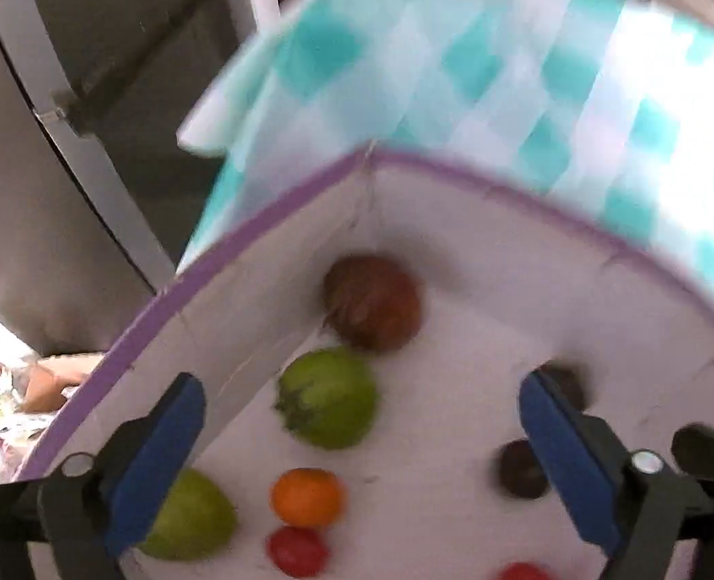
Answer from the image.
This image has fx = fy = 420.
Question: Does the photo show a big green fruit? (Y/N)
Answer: Y.

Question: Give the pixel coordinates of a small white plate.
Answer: There isn't a small white plate in this view.

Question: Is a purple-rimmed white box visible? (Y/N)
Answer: Y.

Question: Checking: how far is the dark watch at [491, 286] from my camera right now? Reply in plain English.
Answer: I don't see a dark watch.

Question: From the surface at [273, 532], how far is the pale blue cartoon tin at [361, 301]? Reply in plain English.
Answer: I'd need a view that shows the pale blue cartoon tin, and this one doesn't.

